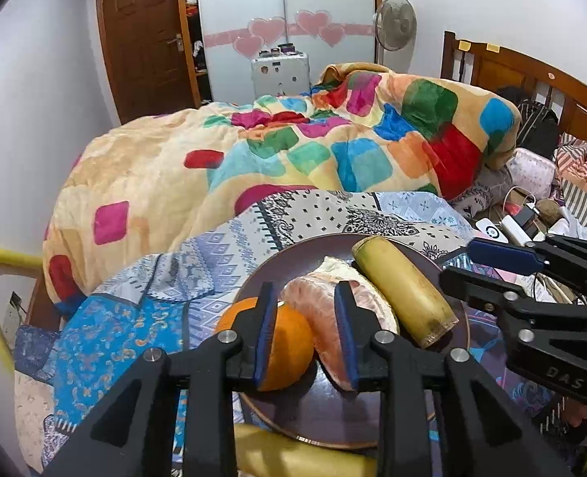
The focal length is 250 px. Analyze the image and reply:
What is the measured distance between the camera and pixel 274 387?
14.3cm

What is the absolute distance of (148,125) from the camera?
66.0 centimetres

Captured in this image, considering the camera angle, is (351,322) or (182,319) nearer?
(351,322)

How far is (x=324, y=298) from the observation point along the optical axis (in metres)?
0.177

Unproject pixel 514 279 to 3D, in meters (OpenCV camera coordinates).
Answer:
(0.244, 0.051, 0.198)

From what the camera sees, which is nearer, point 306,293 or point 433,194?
point 306,293

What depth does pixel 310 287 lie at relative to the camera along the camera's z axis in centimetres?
18.7

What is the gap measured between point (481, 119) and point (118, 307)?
0.745 metres

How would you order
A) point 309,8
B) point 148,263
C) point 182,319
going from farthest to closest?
point 309,8, point 148,263, point 182,319

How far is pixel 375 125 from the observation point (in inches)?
24.50

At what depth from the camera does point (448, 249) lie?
0.772 feet

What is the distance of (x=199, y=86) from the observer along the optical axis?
5.104ft

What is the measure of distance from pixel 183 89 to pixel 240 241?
235.0 cm

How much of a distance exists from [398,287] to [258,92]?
5.211 ft

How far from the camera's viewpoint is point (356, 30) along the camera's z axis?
145.4 cm

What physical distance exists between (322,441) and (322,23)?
2164mm

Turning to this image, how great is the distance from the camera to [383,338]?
0.248 feet

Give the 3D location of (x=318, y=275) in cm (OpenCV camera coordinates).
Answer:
(2.2, 3.3, 22.5)

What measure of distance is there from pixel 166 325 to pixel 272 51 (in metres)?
1.715

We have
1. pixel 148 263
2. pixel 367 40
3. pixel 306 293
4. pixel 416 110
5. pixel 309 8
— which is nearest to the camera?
pixel 306 293

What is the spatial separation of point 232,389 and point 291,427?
0.100 meters

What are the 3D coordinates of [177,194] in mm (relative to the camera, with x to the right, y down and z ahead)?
(-210, -78, 416)
